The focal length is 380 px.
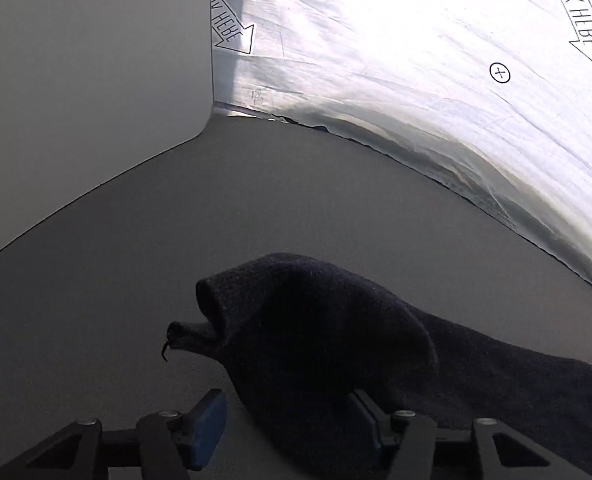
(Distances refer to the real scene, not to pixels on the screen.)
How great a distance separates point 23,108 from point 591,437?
0.602 meters

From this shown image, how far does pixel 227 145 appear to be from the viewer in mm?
482

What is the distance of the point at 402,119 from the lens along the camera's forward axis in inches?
21.13

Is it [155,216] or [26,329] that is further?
[155,216]

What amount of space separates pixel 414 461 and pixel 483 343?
0.250 m

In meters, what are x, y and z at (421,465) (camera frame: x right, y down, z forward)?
(0.028, 0.048, 0.068)

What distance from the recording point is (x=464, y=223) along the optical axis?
0.437 meters

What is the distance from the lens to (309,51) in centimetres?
53.3

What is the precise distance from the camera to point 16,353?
0.705 feet

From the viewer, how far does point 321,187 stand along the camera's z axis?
1.417 feet

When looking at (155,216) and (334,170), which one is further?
(334,170)

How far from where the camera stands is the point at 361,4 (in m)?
0.464

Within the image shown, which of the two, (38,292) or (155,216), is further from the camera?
(155,216)

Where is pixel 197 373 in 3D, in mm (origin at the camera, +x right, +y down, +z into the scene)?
(-67, 89, 235)

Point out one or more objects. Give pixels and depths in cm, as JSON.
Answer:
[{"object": "dark grey worktop", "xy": [61, 346], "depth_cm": 22.9}, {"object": "pale grey board", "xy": [36, 85], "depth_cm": 26.4}]

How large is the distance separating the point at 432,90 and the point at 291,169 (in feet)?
0.811

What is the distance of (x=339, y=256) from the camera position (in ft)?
1.141

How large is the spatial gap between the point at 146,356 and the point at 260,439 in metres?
0.100
